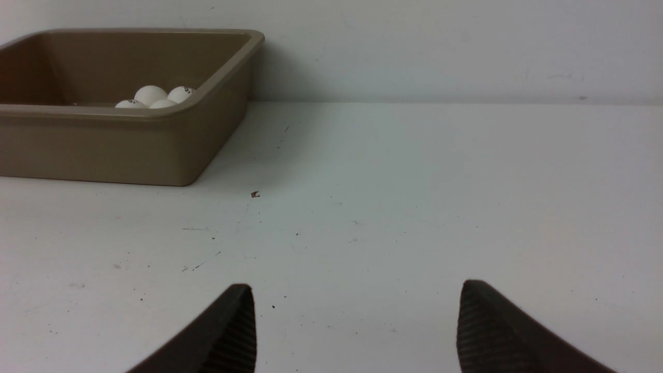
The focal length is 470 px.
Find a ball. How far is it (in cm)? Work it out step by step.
Location: (150, 94)
Endpoints: (137, 100), (162, 89)
Size in the image = sqrt((162 - 137)^2 + (100 - 89)^2) = 27 px
Real size: about 3.1 cm
Distance = focal length * real size / size in the image = 470 * 3.1 / 27 = 54.0 cm
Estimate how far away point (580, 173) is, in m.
0.43
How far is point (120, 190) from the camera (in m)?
0.45
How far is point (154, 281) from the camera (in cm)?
34.6
